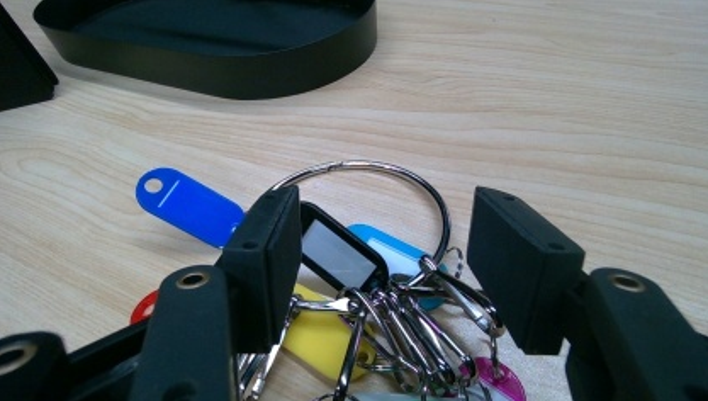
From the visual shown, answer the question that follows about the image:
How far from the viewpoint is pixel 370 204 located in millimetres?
168

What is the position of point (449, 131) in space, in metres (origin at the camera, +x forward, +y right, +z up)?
(0.199, 0.051, 0.037)

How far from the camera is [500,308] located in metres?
0.088

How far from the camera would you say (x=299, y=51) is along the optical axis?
21.5cm

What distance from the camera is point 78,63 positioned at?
0.928 ft

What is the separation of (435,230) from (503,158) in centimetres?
5.7

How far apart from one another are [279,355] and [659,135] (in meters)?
0.209

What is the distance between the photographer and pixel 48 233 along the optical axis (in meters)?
0.172

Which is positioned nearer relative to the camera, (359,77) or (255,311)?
(255,311)

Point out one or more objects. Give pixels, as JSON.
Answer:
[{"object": "key ring", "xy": [370, 180]}]

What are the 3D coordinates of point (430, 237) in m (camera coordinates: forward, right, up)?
(0.154, 0.032, -0.015)

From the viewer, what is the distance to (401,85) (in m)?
0.232

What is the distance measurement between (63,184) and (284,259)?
0.587 feet

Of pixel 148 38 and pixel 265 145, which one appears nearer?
pixel 265 145

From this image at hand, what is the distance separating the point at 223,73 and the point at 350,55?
0.080 metres

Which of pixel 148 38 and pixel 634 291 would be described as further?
pixel 148 38

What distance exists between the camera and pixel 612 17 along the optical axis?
272mm

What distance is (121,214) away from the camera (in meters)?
0.176
